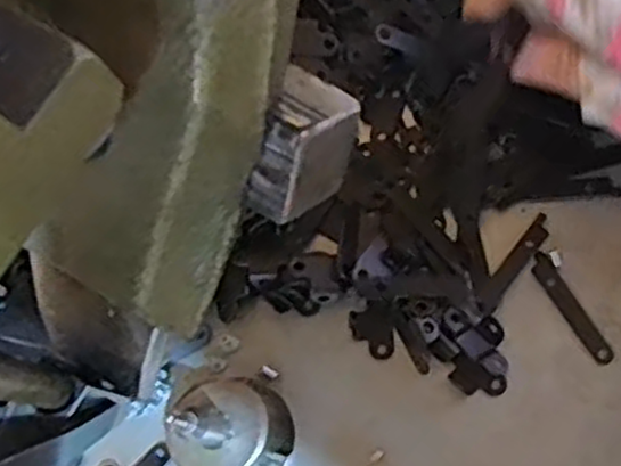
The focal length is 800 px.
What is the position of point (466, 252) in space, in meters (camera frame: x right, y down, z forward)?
(0.067, 0.008, 0.334)

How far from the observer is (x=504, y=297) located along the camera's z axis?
12.80 inches

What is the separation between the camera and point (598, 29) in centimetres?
27.2

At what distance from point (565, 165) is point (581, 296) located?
0.058 meters

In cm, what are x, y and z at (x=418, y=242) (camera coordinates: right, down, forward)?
(4.7, 0.4, 33.4)

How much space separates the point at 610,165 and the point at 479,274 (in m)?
0.074

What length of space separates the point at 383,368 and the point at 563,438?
7.9cm

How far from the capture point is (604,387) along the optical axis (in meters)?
0.305

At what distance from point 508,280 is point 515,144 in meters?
0.062

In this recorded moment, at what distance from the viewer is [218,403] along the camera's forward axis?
0.325m

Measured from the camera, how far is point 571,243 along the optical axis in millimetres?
326

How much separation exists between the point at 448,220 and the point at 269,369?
0.097 metres

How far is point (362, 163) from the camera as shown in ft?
1.167

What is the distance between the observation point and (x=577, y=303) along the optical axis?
31.7 cm

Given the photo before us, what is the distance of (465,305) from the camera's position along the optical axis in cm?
32.4

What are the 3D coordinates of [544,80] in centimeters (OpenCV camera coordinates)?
(8.9, -5.8, 29.8)

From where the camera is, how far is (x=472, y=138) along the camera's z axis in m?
0.349
